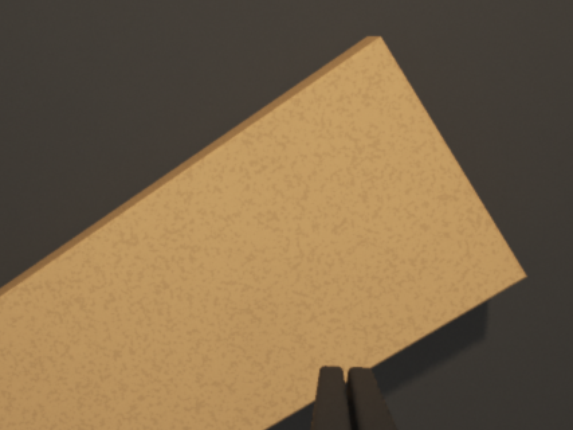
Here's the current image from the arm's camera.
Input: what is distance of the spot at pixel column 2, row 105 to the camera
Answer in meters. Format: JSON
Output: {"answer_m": 0.172}
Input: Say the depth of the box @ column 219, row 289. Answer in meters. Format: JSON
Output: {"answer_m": 0.156}
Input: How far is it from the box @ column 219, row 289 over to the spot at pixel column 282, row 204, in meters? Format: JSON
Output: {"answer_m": 0.026}
